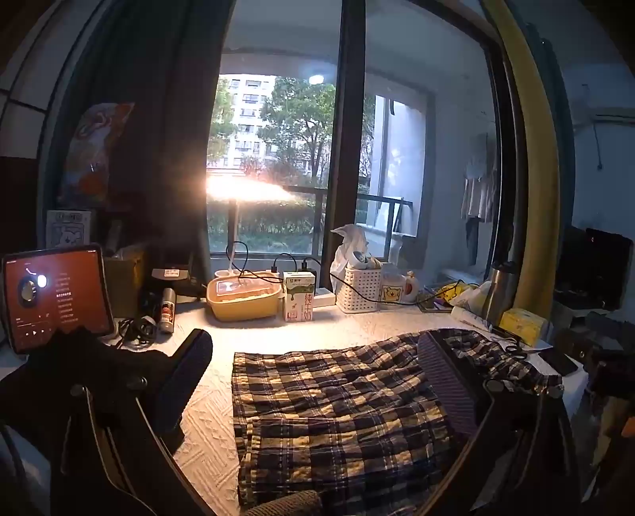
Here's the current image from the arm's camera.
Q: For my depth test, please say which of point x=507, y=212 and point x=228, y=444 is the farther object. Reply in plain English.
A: Of point x=507, y=212 and point x=228, y=444, the more remote from the camera is point x=507, y=212.
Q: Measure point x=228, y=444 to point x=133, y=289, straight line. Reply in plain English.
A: The estimated distance from point x=133, y=289 to point x=228, y=444 is 0.368 metres.
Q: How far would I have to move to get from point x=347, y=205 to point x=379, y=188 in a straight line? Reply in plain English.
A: The vector from point x=347, y=205 to point x=379, y=188 has a length of 2.094 metres.
